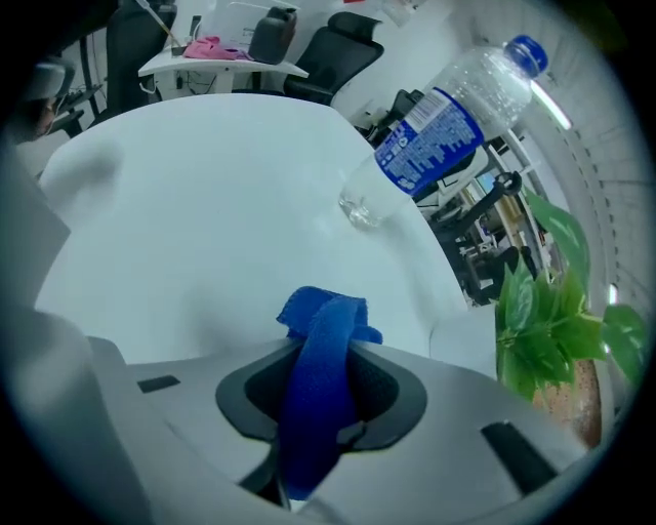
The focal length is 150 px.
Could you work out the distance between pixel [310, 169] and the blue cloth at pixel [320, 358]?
19.2 centimeters
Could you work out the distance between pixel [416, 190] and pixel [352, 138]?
23.8 centimeters
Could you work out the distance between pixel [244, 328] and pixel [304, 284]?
5.6 centimeters
